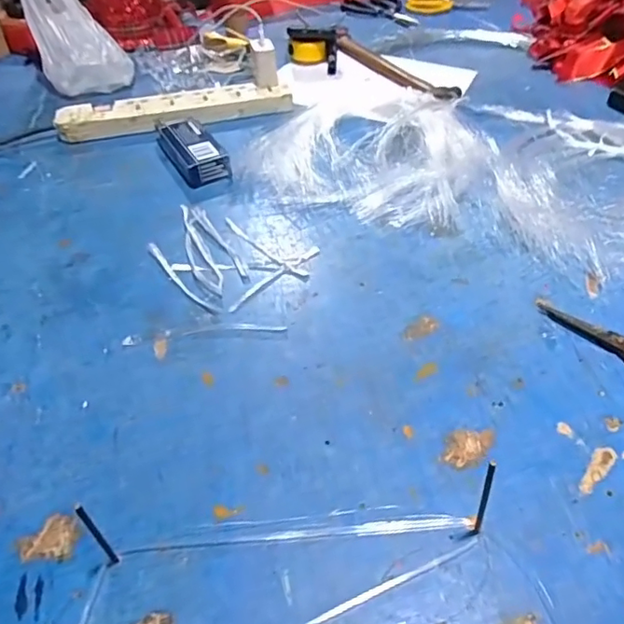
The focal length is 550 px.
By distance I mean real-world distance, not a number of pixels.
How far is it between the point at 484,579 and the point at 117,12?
39.28 inches

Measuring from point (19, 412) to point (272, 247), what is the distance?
0.272 meters

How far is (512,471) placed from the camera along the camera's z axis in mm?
387

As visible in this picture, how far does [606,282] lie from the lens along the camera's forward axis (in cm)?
51.2

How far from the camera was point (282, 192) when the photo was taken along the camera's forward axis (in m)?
0.631

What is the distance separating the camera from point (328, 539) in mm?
359

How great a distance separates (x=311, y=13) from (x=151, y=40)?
305 mm

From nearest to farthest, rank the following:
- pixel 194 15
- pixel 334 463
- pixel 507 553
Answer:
pixel 507 553 → pixel 334 463 → pixel 194 15

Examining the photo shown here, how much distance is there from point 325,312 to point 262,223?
153 mm

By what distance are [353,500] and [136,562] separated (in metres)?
0.144

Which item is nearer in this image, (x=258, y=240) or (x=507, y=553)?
(x=507, y=553)

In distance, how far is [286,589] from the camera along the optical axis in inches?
13.54

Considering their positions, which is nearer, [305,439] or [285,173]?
[305,439]

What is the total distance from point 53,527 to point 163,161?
1.493ft

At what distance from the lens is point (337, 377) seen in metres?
0.455

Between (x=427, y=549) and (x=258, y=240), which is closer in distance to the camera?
(x=427, y=549)

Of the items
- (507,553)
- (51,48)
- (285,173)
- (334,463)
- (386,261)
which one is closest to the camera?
(507,553)

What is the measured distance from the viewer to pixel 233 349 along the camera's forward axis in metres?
0.480

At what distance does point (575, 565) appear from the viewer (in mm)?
341

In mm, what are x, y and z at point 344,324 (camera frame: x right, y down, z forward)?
(30, 11, 494)

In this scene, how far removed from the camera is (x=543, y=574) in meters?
0.340

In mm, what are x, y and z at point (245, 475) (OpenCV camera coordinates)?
(-47, 116, 397)

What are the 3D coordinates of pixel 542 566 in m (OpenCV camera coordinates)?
(0.144, 0.160, 0.343)
